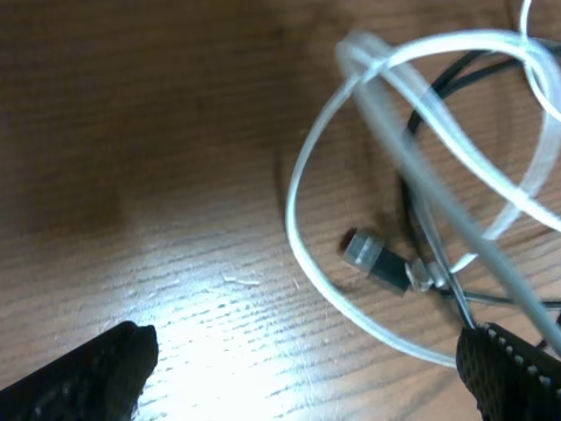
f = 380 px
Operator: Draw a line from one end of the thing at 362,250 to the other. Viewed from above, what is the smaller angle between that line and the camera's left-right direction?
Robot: roughly 34°
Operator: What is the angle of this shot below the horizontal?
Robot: roughly 71°
